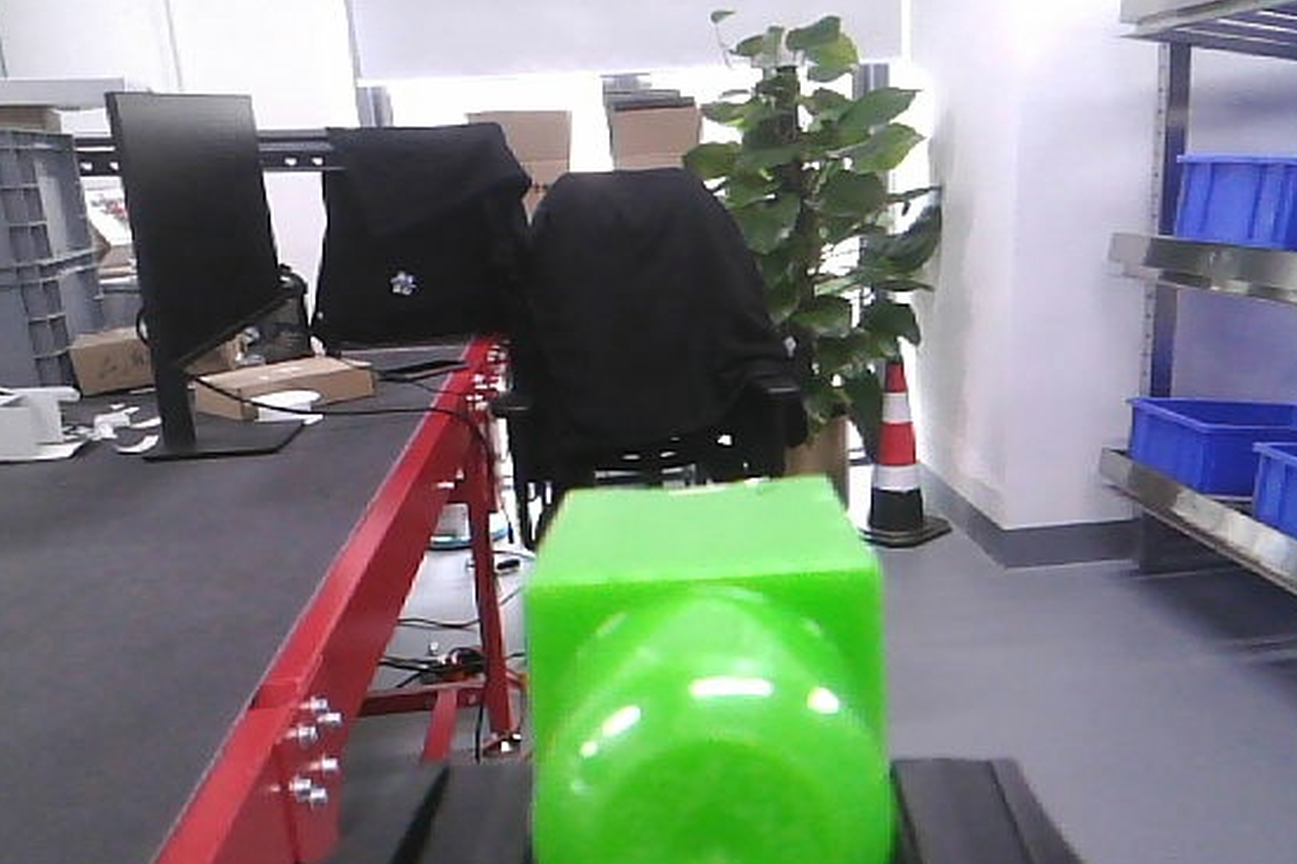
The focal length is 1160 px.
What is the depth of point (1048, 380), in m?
2.967
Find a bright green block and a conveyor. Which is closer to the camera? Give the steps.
Bright green block: pixel (707, 676), depth ≈ 9.1 cm
Conveyor: pixel (114, 585), depth ≈ 113.4 cm
Compare the depths: 9.1 < 113.4
Closer: bright green block
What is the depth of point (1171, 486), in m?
2.635
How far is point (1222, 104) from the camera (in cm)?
277.7
